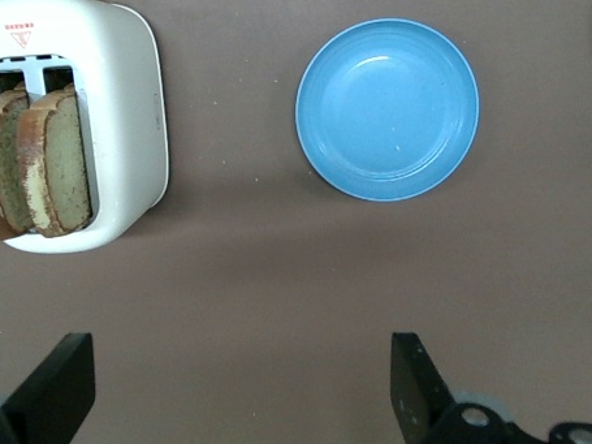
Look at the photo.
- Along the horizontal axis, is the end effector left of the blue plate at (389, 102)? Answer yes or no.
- Yes.
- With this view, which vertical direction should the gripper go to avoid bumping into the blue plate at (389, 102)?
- Down.
